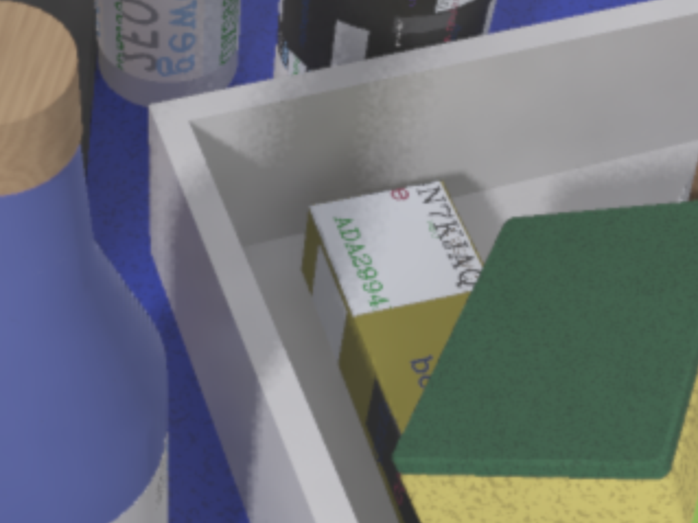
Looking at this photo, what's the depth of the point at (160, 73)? 52.1 centimetres
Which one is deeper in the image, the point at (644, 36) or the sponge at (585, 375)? the point at (644, 36)
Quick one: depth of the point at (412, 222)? 46.2 centimetres
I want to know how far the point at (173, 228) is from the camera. 44.2 centimetres
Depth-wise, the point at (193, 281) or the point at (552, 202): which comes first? the point at (193, 281)
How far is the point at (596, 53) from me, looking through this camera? 48.4 centimetres
